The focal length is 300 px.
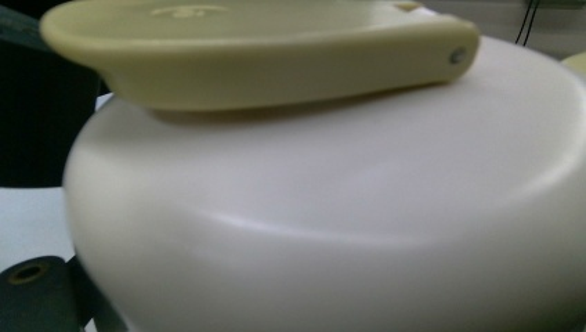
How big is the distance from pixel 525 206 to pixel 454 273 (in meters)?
0.013

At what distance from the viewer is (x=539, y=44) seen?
105.7 centimetres

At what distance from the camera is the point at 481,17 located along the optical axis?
112.3 cm

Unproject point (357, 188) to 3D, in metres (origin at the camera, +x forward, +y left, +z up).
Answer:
(0.040, -0.009, -0.003)

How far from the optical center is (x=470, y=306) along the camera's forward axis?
0.035 m

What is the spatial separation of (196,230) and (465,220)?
0.108 feet

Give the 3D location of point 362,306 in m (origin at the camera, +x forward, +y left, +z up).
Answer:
(0.034, -0.008, -0.016)

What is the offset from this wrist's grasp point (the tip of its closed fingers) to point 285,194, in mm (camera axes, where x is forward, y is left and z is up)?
(-73, 10, 3)

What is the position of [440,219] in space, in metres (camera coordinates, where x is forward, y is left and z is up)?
(0.037, -0.018, -0.007)

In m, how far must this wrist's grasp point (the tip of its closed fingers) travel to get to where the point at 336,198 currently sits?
0.074

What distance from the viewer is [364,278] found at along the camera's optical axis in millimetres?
34

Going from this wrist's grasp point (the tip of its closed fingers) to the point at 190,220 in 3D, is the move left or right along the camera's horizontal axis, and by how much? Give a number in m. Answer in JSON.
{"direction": "left", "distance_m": 0.022}

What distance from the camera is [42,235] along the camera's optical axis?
0.608 feet

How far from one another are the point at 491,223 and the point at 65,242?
0.717 ft

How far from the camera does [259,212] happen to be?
3.8 centimetres

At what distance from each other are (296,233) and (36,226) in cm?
23.0

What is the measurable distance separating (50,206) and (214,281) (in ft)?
0.766

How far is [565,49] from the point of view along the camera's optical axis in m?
1.018

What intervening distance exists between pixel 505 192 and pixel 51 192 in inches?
10.75

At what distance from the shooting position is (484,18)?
112.0 centimetres

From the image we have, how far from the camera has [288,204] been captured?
0.038 meters
